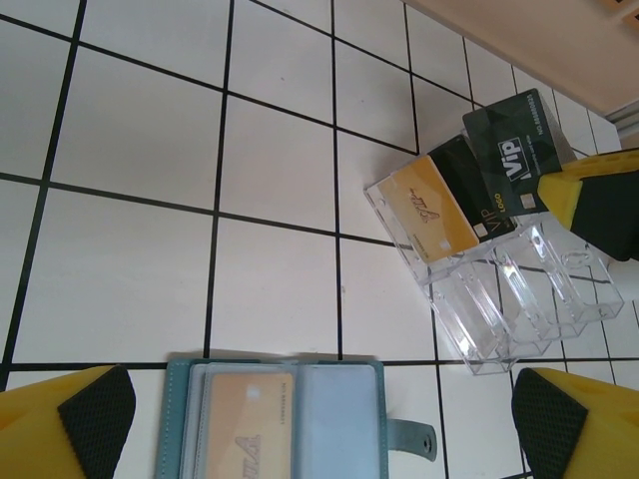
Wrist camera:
Comparing the tan card @ (x=248, y=411) with the gold card @ (x=431, y=209), which one lies closer to the fingertips of the gripper?
Answer:
tan card
Would moving right or moving left take the gripper toward the dark grey card @ (x=518, y=150)?
Answer:
right
If the gripper were moved 0.12 m forward, would its fingertips pass beyond the dark grey card @ (x=518, y=150)?
Answer:
no
For the tan card @ (x=248, y=411) to end up at the black card @ (x=468, y=189), does it shift right or left?
Answer:
right
In the photo, compared with the tan card @ (x=248, y=411), is the dark grey card @ (x=518, y=150) down or up?
Answer:
up
